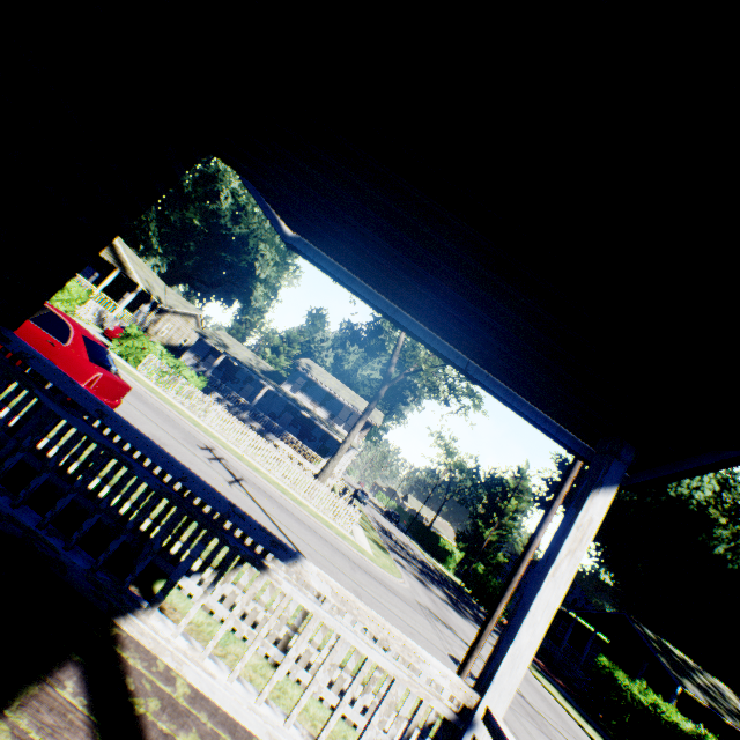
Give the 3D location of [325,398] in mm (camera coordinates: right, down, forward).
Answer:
(-4719, 3003, 39219)

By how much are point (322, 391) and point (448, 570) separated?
27633 millimetres

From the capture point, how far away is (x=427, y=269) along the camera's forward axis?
305 cm

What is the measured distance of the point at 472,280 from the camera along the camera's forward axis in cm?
280

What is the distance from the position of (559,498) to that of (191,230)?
70.4 metres

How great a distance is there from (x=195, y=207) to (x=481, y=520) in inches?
2676

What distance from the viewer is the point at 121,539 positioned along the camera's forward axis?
2.82 meters

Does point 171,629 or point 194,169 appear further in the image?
point 194,169

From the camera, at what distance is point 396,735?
5645 millimetres

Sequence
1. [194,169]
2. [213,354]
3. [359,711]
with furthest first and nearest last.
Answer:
[194,169]
[213,354]
[359,711]

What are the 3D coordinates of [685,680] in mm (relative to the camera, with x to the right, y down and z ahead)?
(20384, 20085, 23938)

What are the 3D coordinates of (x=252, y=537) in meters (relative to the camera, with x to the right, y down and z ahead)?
(-0.92, 1.31, 2.91)

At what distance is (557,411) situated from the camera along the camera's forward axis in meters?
3.66

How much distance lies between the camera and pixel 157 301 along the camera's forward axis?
112ft

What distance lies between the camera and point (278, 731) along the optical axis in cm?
265

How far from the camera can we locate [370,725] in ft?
8.98

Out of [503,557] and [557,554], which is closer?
[557,554]

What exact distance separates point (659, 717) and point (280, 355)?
51.0 meters

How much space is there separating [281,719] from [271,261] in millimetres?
66754

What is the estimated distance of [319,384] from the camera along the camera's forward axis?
39.5m

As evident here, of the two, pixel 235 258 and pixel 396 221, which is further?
pixel 235 258

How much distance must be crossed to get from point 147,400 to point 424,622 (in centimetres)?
1431

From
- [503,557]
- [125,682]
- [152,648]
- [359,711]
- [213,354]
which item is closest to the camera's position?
[125,682]
